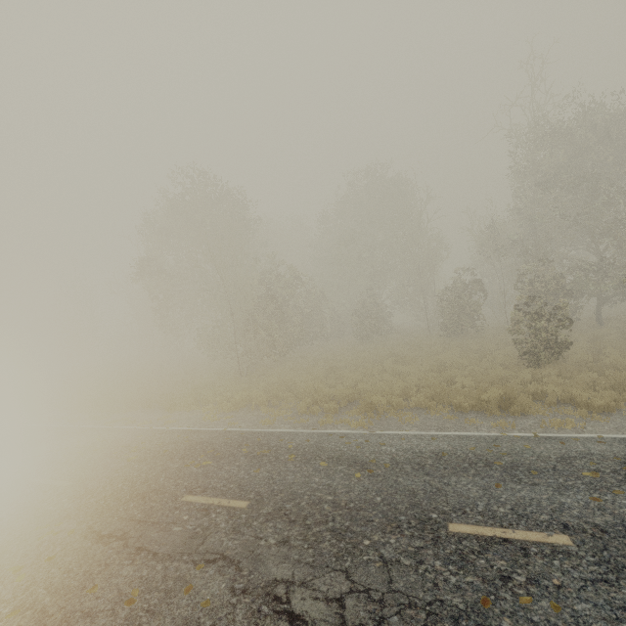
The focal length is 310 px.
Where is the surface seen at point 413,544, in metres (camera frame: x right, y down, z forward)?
(1.43, 3.29, 4.45)

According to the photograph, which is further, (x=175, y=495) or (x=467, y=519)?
(x=175, y=495)

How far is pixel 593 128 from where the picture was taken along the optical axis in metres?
17.2

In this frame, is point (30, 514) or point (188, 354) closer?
point (30, 514)

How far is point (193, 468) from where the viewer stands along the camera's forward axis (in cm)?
763

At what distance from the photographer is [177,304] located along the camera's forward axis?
82.9 ft

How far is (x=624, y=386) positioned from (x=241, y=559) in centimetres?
1167

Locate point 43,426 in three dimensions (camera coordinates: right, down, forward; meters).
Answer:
(-11.42, 4.83, 13.27)

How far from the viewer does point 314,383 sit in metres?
14.7

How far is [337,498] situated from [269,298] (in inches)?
598

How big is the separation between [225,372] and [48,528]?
51.3 ft

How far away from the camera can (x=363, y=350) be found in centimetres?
2152

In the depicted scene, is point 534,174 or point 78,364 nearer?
point 534,174

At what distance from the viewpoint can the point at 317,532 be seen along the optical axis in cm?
492

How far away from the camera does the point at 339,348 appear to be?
2366 centimetres

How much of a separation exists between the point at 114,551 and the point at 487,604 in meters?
5.45

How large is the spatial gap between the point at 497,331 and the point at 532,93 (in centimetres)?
1497

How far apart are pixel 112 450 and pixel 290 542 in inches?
291

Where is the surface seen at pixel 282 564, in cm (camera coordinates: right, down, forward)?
(-43, 354, 440)

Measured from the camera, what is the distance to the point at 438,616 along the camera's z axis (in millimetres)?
3439

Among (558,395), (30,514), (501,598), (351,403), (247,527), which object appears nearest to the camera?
(501,598)

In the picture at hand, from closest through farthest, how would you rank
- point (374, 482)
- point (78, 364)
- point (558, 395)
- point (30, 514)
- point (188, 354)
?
1. point (374, 482)
2. point (30, 514)
3. point (558, 395)
4. point (188, 354)
5. point (78, 364)

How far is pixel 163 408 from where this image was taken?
47.5ft
